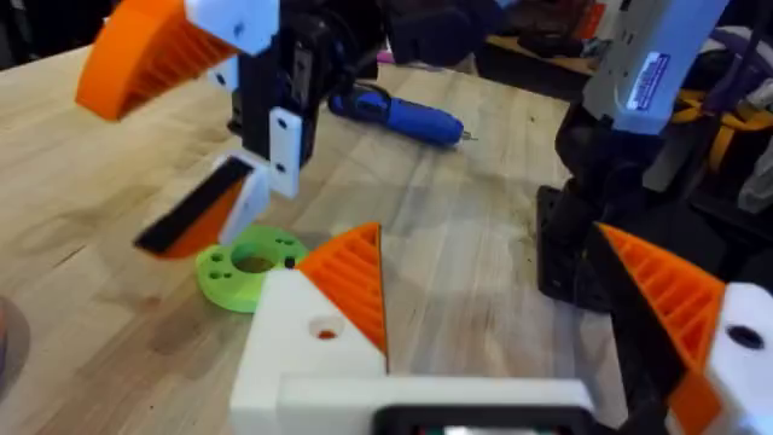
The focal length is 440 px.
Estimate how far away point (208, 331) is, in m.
0.32
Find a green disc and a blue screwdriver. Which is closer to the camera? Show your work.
Green disc: at (234, 265), depth: about 37.0 cm
Blue screwdriver: at (366, 104), depth: about 62.1 cm
Comparison: 37.0 < 62.1
Answer: green disc
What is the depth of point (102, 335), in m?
0.30
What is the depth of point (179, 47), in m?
0.18
